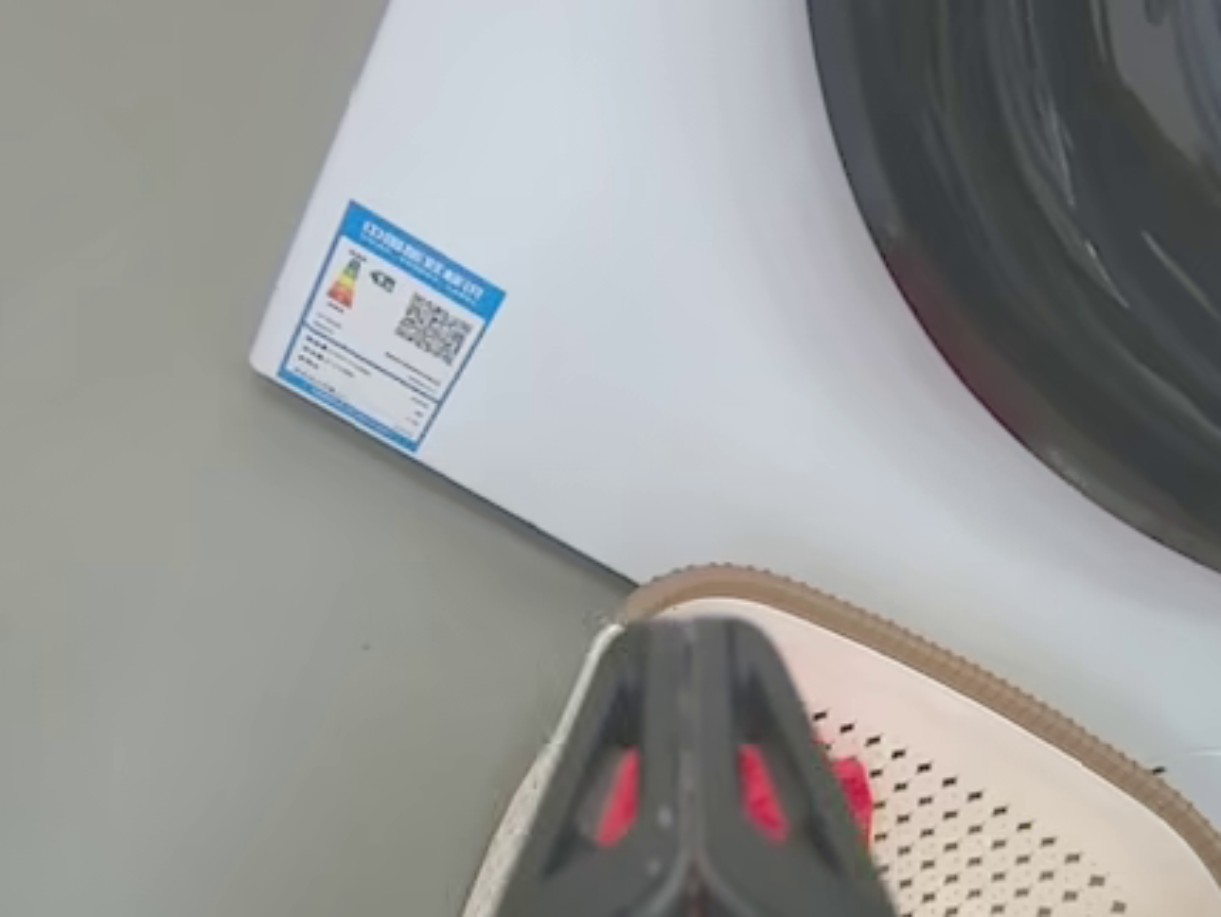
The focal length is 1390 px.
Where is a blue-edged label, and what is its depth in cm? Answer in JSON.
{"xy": [396, 313], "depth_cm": 55.6}
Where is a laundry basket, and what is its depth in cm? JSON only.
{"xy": [1066, 881], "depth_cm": 56.7}
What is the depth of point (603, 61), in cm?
45.1
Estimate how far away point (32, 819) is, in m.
0.476
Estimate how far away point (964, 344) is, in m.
0.464
